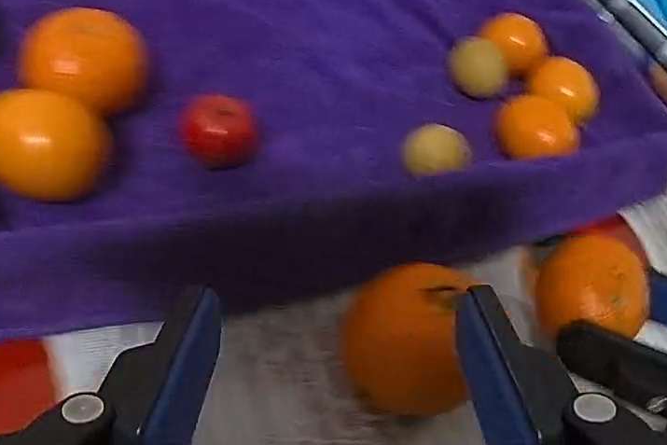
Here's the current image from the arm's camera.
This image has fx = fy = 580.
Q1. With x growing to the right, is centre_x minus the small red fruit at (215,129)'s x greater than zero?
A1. yes

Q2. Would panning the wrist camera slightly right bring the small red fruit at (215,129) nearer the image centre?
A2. no

